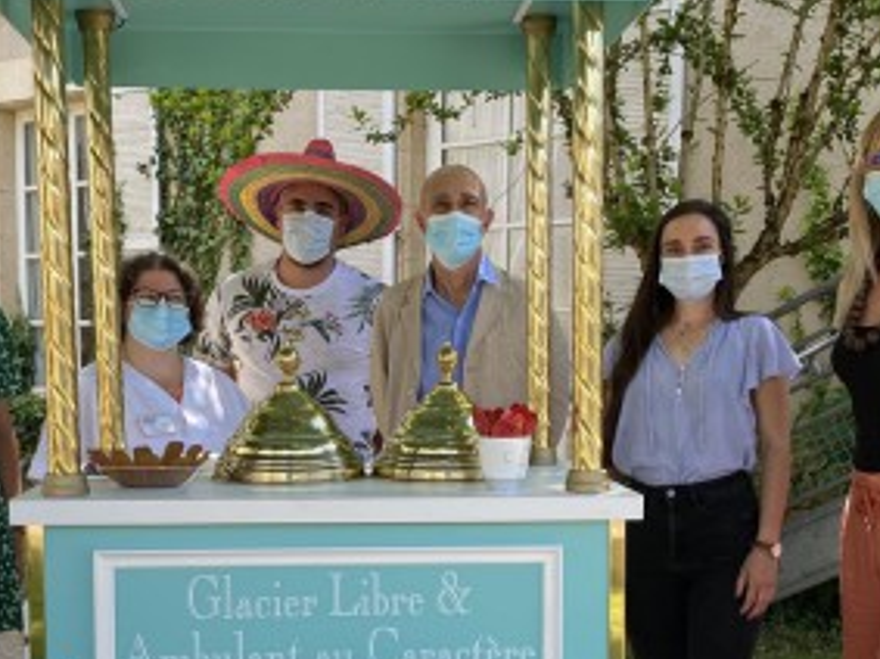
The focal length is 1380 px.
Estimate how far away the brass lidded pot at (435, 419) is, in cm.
270.1
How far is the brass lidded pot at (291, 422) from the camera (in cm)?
270.3
